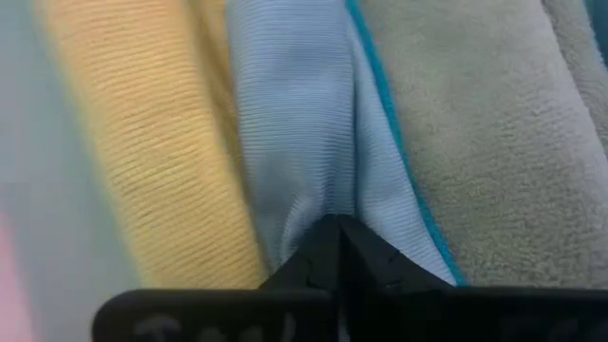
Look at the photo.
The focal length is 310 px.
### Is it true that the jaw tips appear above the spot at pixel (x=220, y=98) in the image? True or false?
False

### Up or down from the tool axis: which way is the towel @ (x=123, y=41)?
Up

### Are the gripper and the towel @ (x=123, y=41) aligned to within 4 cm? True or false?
False

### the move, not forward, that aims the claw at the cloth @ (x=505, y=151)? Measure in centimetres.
Right 5.3 cm / up 2.8 cm

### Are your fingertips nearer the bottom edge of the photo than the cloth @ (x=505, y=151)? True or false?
True

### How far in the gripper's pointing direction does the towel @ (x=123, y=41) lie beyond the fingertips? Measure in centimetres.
About 1.3 cm

